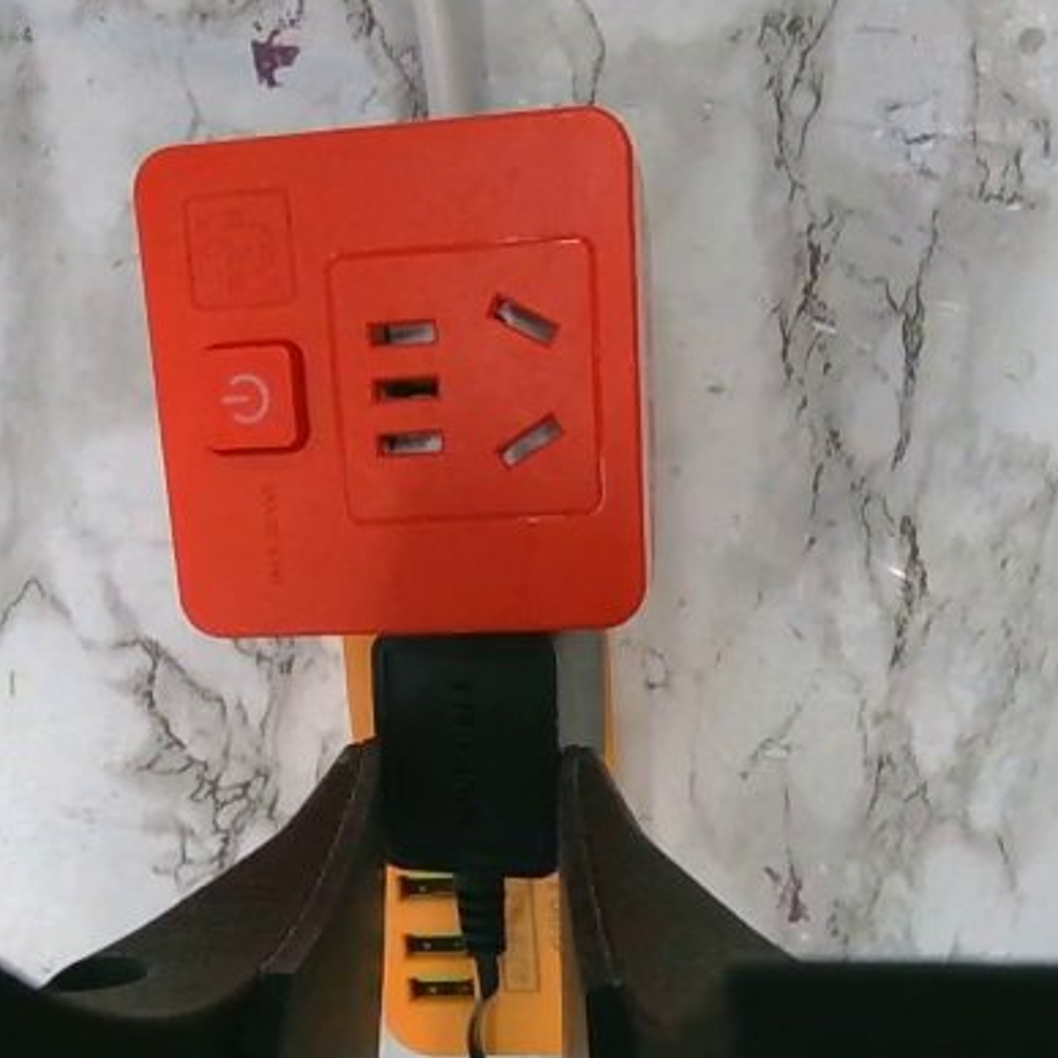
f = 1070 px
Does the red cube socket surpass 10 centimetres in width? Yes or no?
No

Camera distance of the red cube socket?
12.1 centimetres

